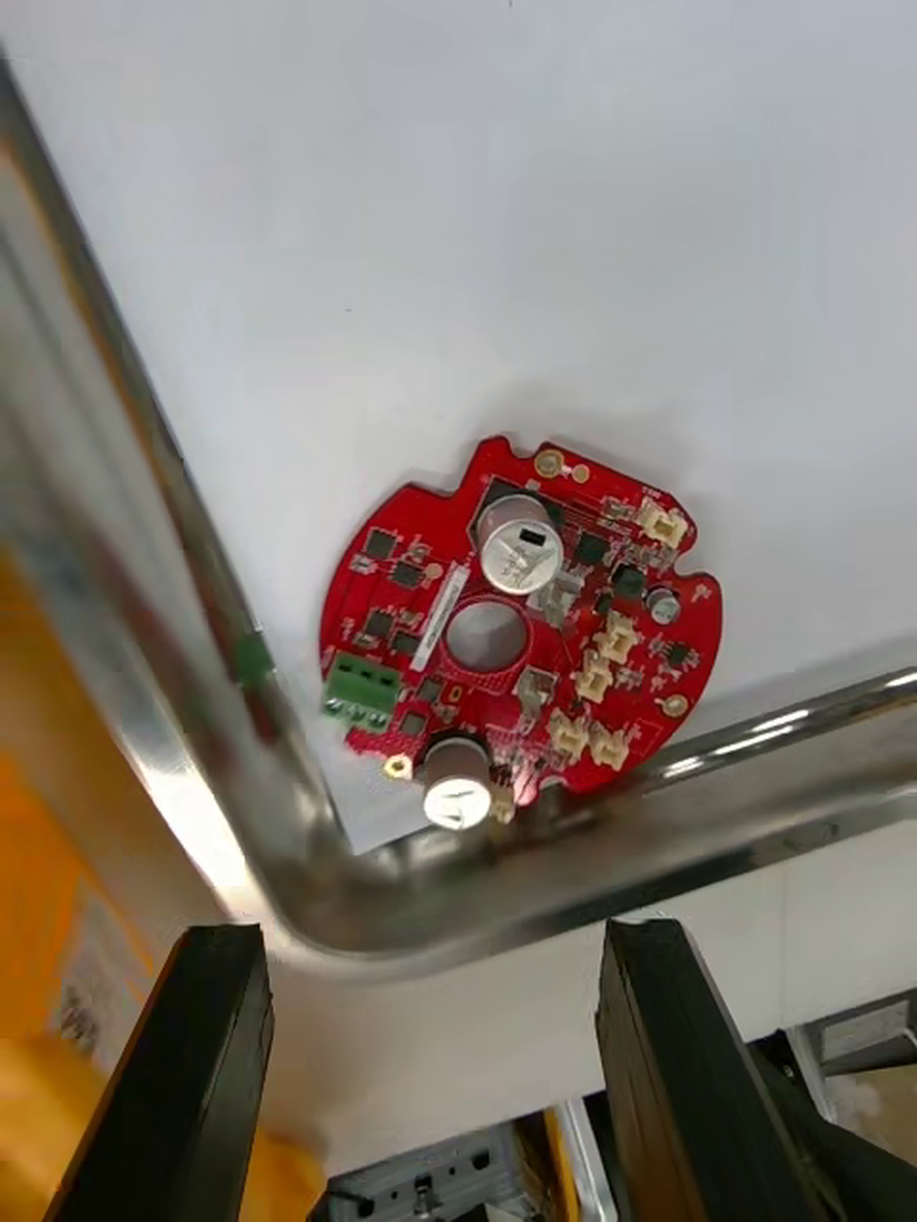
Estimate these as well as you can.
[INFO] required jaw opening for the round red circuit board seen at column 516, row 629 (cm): 9.0
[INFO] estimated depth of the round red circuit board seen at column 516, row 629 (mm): 173
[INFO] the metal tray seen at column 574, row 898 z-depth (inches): 7.4
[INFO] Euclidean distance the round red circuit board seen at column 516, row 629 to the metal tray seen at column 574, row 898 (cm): 7.2
